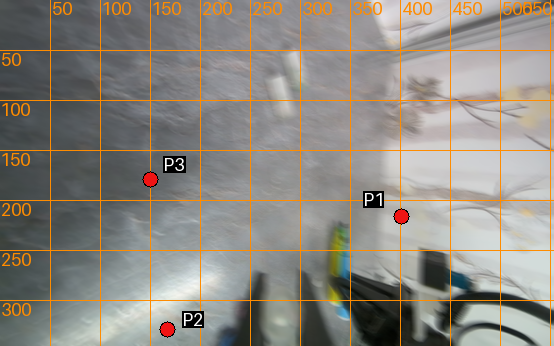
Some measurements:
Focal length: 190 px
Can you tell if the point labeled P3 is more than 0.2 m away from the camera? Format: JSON {"estimate": false}
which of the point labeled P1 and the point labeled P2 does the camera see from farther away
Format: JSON {"estimate": "point labeled P1"}
